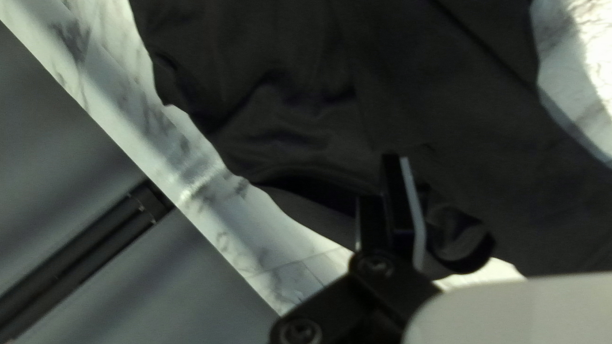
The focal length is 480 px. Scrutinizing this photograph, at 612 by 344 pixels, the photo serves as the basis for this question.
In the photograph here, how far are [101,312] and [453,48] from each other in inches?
20.96

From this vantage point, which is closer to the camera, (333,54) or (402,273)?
(402,273)

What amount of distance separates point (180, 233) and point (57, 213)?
0.14m

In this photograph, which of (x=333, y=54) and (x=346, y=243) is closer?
(x=333, y=54)

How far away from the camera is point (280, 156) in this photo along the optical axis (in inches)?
13.49

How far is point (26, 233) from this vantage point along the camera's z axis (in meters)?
0.56

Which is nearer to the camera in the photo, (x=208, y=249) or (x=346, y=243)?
(x=346, y=243)

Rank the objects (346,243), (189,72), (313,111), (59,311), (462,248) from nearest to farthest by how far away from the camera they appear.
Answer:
(462,248) → (313,111) → (346,243) → (189,72) → (59,311)

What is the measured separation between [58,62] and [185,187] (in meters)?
0.20

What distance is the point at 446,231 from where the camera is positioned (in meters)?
0.27

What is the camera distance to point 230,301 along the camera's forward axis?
64.4cm

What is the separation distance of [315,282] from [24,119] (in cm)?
40.9

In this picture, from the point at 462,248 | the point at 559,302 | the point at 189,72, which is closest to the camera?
the point at 559,302

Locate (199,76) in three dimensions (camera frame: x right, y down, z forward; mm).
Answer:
(-78, -70, 359)

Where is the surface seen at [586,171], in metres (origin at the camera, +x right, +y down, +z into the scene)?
(0.136, 0.000, 0.223)

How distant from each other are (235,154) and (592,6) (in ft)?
0.78

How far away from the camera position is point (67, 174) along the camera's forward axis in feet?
1.98

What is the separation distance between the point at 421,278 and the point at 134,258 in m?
0.57

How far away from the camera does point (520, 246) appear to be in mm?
262

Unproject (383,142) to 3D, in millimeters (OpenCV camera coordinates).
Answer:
(42, -15, 252)

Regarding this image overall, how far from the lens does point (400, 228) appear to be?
4.20 inches

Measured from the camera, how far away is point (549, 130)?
204 millimetres

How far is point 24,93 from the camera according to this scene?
24.43 inches
